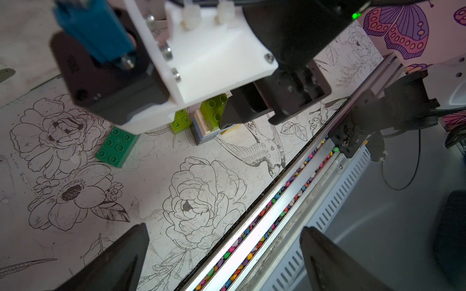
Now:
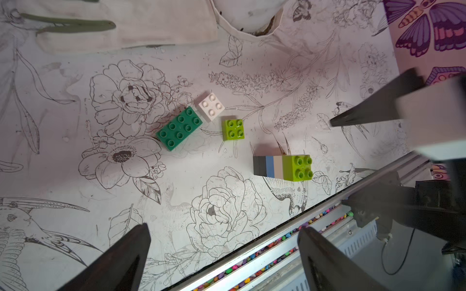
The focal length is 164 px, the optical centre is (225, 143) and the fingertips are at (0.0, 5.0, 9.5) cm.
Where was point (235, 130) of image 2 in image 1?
[179, 119]
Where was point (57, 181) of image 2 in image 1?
[11, 245]
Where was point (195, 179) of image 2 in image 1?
[158, 182]
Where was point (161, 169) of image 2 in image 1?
[117, 188]
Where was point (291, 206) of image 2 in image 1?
[269, 167]
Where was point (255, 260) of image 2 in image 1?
[251, 234]
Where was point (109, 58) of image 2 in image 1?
[22, 104]
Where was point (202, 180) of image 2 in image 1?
[166, 181]
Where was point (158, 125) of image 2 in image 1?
[99, 148]
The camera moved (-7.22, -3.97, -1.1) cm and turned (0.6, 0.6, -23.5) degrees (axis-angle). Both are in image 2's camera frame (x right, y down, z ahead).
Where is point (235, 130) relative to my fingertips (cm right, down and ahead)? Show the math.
In image 1: (179, 119)
Lens distortion: small
Without the rotation = (179, 119) rotated by (-0.6, -0.6, 23.5) degrees = (190, 104)
Shift in x = 190 - 235 = -45 px
Pixels from centre = 190 - 225 = -35 px
Depth = (focal length * move right - pixels from centre * move ahead) / shift = (164 * (-7.22) - (-35) * (-1.1)) / (-45) = (-1184.08 - 38.5) / (-45) = -1222.58 / (-45) = 27.2 cm
Right of the camera ~ 1.6 cm
Down from the camera ~ -1.9 cm
Offset = (right, down, depth) - fingertips = (1.6, -1.9, 27.2) - (0.0, 5.0, 9.5) = (1.6, -6.9, 17.7) cm
Between the fingers? no
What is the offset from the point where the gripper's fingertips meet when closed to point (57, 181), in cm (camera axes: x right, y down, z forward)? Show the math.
In image 1: (11, 245)
Lens distortion: small
Without the rotation = (11, 245) rotated by (-0.6, -0.6, 23.5) degrees = (-18, 153)
Shift in x = -18 - 57 = -75 px
Pixels from centre = -18 - 225 = -243 px
Depth = (focal length * move right - pixels from centre * move ahead) / shift = (164 * (-7.22) - (-243) * (-1.1)) / (-75) = (-1184.08 - 267.3) / (-75) = -1451.38 / (-75) = 19.4 cm
Right of the camera ~ -20.0 cm
Down from the camera ~ 4.3 cm
Offset = (right, down, depth) - fingertips = (-20.0, 4.3, 19.4) - (0.0, 5.0, 9.5) = (-20.0, -0.7, 9.9) cm
Between the fingers? no
